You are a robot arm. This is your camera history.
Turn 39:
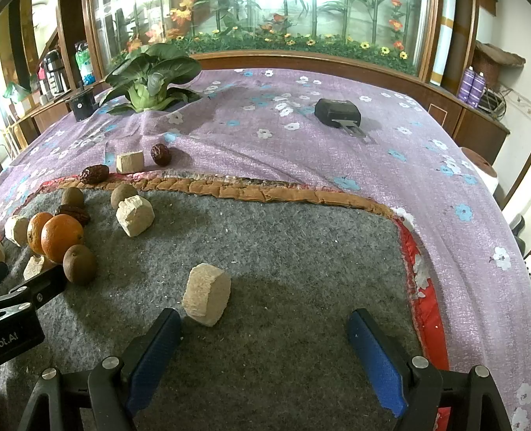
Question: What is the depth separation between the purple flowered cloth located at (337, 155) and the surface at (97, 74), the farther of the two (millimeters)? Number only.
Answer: 774

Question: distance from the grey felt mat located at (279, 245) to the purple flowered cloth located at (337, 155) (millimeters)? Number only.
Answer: 130

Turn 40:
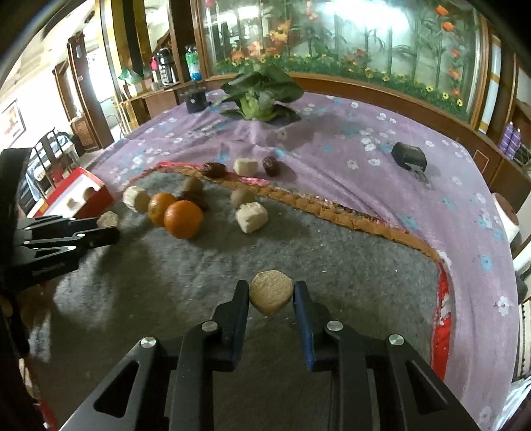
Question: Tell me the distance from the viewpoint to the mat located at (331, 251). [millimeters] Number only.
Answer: 158

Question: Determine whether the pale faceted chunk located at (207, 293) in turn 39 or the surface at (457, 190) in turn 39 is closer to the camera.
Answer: pale faceted chunk located at (207, 293) in turn 39

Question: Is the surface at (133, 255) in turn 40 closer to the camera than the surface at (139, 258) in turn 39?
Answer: No.

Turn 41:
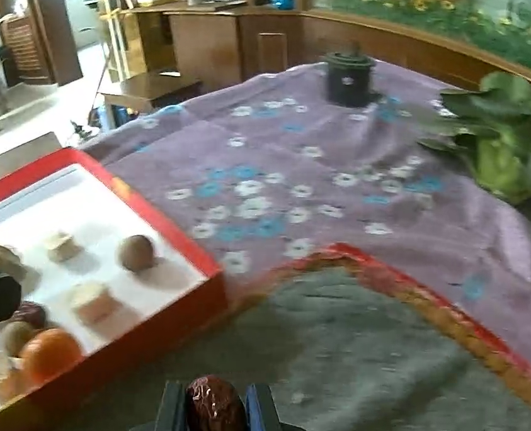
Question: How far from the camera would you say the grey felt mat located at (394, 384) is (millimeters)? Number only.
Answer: 179

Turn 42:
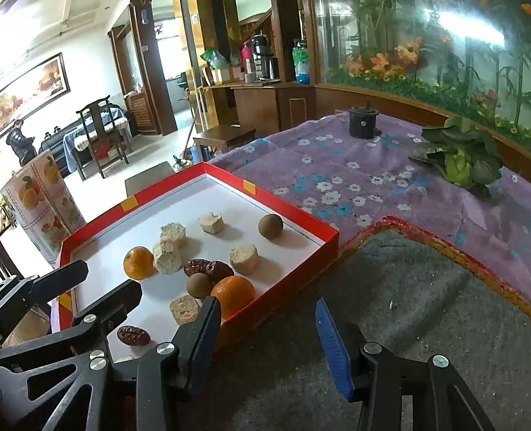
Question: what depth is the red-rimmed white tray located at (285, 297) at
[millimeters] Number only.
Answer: 177

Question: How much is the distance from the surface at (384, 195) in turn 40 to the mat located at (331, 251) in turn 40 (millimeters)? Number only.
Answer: 110

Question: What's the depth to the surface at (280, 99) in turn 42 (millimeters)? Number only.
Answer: 1380

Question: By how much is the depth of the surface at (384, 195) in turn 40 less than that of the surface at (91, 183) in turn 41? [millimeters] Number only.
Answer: 134

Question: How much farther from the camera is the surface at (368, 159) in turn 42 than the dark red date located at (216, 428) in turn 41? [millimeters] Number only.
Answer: 284

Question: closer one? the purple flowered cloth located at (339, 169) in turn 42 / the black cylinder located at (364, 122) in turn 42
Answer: purple flowered cloth

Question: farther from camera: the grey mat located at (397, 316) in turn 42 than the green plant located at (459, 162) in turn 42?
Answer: No.

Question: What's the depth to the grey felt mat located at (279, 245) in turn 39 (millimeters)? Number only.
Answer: 140

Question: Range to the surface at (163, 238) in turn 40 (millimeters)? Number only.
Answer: 180

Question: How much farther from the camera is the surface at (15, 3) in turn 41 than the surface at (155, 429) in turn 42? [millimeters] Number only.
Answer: 3062

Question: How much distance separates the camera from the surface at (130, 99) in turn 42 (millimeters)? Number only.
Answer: 3472

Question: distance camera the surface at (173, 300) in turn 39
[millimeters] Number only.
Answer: 116

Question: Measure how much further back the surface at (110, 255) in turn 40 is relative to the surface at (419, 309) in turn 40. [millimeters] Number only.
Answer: 52

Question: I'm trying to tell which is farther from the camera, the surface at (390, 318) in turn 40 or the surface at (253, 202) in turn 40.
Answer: surface at (253, 202) in turn 40

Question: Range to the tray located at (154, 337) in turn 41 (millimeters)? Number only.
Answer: 186

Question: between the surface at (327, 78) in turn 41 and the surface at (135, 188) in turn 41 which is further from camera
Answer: surface at (327, 78) in turn 41

